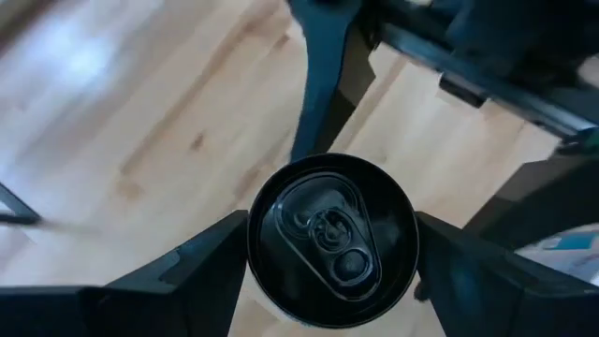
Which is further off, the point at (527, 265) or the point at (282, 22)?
the point at (282, 22)
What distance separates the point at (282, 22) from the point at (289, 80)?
about 75 millimeters
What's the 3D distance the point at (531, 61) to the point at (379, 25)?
about 56 millimeters
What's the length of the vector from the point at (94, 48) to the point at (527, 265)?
about 425 millimeters
